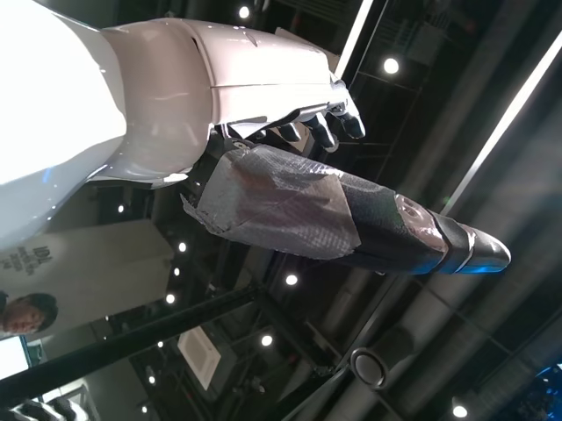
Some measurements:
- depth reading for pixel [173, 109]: 12.7 centimetres
